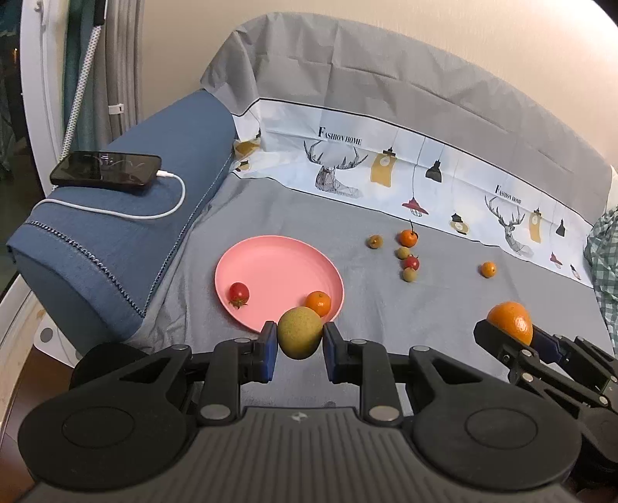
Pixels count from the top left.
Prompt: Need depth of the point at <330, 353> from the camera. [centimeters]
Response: 11.0 centimeters or so.

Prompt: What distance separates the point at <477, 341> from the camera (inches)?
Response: 6.7 inches.

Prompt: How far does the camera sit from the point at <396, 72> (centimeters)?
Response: Somewhere near 61.5 centimeters.

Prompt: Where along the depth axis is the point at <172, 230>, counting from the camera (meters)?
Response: Around 0.402 meters.

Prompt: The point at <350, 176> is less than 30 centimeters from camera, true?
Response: no

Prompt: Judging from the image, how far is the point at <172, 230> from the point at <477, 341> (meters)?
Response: Just about 0.407 meters.

